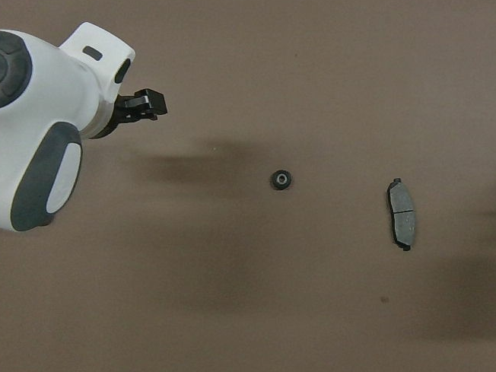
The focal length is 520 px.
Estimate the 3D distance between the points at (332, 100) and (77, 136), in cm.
47.5
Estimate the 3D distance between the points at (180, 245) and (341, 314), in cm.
28.6
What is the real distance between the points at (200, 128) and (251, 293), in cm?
28.7
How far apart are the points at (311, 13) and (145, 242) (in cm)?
48.2
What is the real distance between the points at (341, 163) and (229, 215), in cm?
20.6
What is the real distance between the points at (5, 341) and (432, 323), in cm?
68.1
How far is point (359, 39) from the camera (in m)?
0.91
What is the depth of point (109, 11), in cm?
90.9
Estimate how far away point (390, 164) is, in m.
0.88
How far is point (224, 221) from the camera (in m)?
0.86
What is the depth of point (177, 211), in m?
0.86
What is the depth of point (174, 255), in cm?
85.3
